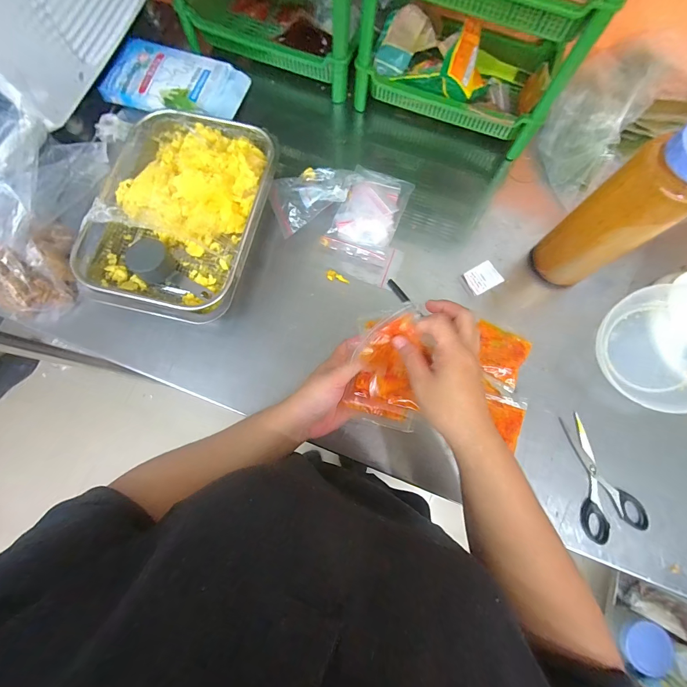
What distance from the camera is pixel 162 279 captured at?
47.7 cm

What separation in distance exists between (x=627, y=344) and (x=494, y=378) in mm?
193

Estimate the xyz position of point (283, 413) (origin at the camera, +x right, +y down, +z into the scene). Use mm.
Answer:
(-62, 73, 349)

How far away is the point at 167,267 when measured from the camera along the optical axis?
478 millimetres

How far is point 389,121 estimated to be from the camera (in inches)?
23.43

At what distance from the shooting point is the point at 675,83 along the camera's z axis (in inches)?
19.72

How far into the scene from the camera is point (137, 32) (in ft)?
1.893

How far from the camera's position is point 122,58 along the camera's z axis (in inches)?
21.75

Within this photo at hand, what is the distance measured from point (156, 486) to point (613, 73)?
82.5cm

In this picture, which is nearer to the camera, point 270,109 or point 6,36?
point 6,36

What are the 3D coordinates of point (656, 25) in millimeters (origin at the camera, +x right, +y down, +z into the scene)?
(479, -486, 515)

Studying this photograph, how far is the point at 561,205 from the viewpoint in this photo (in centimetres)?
53.1

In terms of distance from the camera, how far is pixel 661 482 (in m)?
0.442

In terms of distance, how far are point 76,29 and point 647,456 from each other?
98.7 centimetres

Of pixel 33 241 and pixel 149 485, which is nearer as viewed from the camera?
pixel 149 485

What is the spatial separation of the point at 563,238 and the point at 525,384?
0.198m

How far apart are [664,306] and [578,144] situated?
10.60 inches

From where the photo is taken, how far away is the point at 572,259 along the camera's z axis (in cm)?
44.5

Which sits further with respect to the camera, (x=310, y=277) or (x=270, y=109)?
(x=270, y=109)

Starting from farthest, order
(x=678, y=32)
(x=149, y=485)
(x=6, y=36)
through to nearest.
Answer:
(x=678, y=32)
(x=6, y=36)
(x=149, y=485)

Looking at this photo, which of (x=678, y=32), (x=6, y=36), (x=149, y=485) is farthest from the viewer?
(x=678, y=32)

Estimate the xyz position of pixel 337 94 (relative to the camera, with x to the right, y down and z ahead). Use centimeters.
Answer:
(-1.0, -41.7, 56.5)

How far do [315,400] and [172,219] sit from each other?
1.157 feet
